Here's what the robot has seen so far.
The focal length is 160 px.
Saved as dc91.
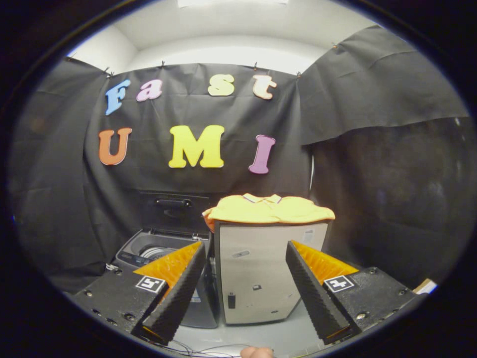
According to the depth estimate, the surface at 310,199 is 40.4 in from the camera.
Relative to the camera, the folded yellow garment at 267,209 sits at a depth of 20.3 in.
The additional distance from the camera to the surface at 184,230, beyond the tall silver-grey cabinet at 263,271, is 10.1 in.
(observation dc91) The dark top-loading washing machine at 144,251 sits 23.4 in from the camera.
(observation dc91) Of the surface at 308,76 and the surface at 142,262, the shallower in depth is the surface at 142,262.
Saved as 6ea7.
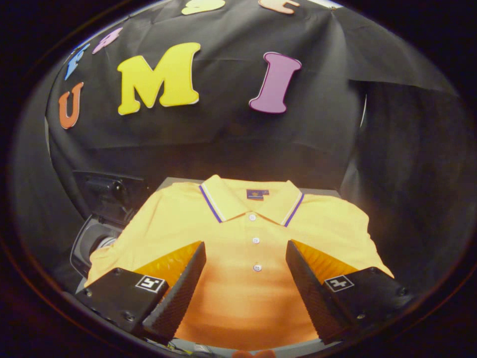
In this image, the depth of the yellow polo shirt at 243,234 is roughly 7.1 in.
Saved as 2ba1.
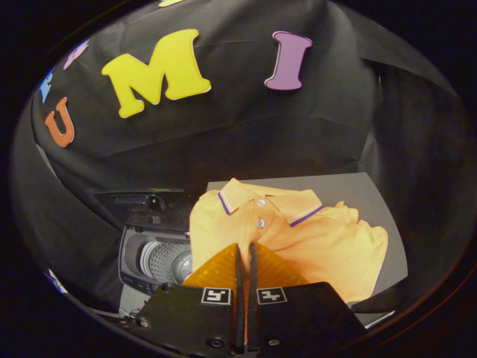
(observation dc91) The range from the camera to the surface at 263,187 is 42.7 in.
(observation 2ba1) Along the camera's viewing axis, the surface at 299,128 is 22.8 in out.
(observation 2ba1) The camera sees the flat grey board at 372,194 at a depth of 9.1 in.
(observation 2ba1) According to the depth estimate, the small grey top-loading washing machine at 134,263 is 17.5 in from the camera.
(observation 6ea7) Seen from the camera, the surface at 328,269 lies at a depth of 3.2 in.
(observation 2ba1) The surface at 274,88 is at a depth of 17.4 in.
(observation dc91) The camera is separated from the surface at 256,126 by 41.0 in.
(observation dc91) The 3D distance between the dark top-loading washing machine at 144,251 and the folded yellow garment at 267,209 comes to 24.8 in.
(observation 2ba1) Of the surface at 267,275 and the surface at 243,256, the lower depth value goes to the surface at 267,275.
